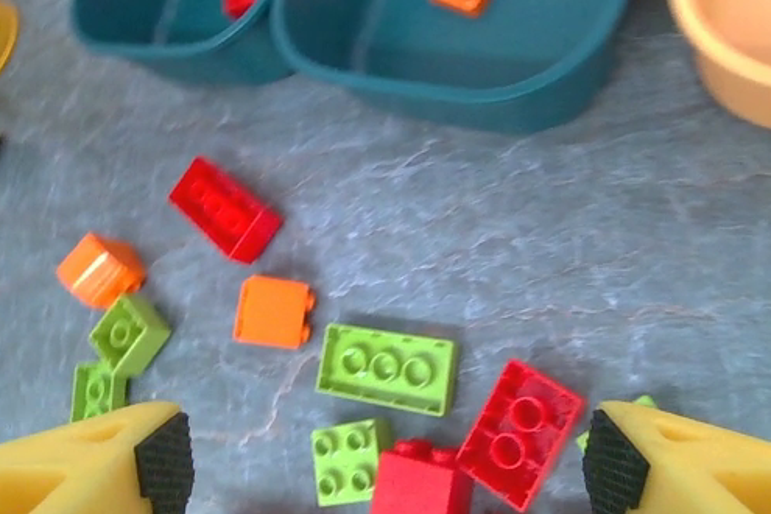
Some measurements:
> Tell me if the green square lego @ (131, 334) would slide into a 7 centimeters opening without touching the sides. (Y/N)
Y
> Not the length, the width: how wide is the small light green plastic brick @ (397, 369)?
Looks like 3.2 centimeters.
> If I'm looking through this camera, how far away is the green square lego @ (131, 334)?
33.6 centimeters or so.
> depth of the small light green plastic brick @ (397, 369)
It's about 27.4 centimeters away.
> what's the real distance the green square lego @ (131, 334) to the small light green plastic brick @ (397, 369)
Estimated: 15.9 centimeters.
